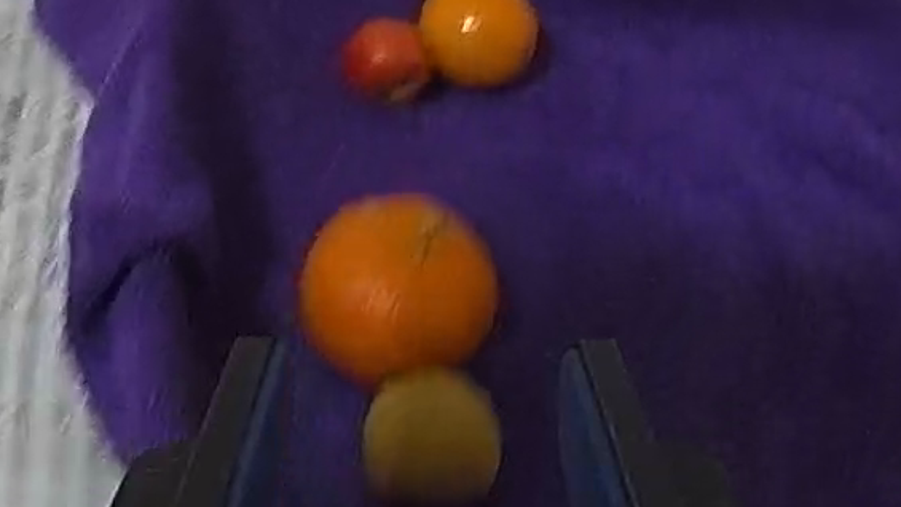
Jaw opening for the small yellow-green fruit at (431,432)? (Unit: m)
Maybe 0.026 meters.
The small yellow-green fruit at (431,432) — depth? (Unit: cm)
Depth: 17.7 centimeters.
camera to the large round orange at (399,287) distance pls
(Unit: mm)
The large round orange at (399,287) sits about 194 millimeters away.
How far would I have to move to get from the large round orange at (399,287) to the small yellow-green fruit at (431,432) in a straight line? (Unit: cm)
They're about 3.1 centimeters apart.
